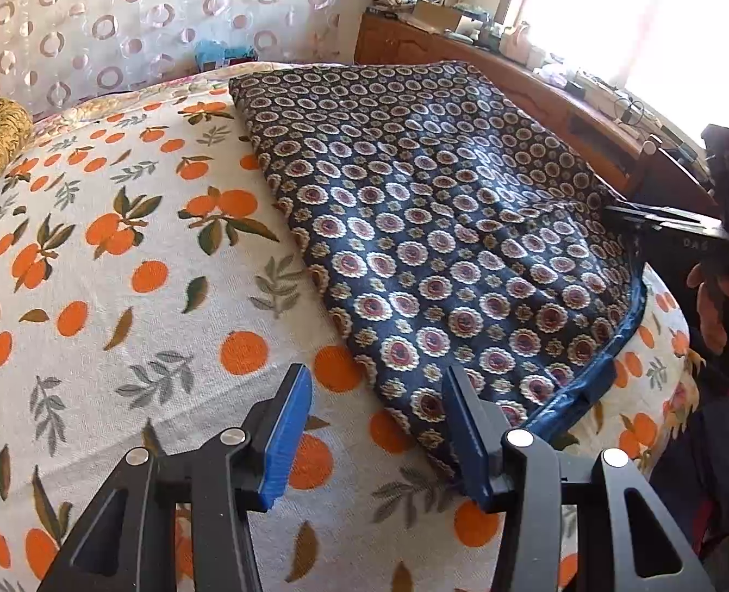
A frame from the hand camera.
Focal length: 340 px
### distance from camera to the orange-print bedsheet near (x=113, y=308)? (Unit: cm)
That's 12.3 cm.

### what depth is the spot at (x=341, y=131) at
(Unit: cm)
Maybe 21.7 cm.

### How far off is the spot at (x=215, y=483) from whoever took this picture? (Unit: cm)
Maybe 5.7 cm.

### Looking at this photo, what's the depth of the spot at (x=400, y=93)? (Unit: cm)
Somewhere near 26.8 cm.

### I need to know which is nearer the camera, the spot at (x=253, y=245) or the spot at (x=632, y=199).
That would be the spot at (x=253, y=245).

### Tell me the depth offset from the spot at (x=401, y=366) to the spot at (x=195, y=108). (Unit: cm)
Something like 12.3 cm.

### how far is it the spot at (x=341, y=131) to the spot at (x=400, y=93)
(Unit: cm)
Straight line: 10.0 cm.

